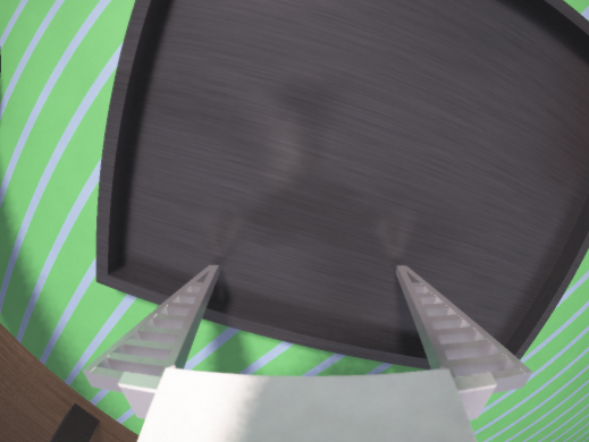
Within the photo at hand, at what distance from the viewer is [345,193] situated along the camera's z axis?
14.5 cm

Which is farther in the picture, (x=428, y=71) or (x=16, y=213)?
(x=16, y=213)

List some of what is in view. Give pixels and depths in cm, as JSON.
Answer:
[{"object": "tray", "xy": [360, 146], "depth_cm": 13.8}]

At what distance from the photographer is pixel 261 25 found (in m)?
0.121

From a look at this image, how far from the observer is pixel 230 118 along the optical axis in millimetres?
135

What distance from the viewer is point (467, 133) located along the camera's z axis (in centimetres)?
13.2

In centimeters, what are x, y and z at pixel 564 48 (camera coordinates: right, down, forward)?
(13.2, -8.8, 11.2)

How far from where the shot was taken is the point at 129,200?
0.492 ft

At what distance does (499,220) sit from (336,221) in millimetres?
84

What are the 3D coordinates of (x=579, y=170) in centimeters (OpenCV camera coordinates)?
(15.3, -2.9, 13.3)

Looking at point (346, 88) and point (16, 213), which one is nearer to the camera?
point (346, 88)

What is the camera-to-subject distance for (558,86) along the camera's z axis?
0.120 metres

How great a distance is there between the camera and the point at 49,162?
5.79 inches

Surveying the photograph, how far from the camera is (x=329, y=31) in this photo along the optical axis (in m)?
0.121

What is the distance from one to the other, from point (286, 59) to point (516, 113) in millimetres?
108

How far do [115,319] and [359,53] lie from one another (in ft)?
0.641

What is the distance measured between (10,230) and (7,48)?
11.3 centimetres
